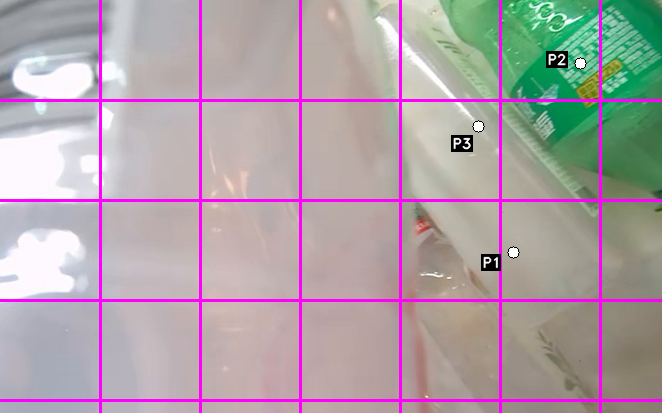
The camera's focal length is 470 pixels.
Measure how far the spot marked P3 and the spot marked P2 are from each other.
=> Straight line: 0.048m.
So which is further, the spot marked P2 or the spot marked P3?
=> The spot marked P3 is the more distant one.
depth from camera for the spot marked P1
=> The depth is 0.252m.
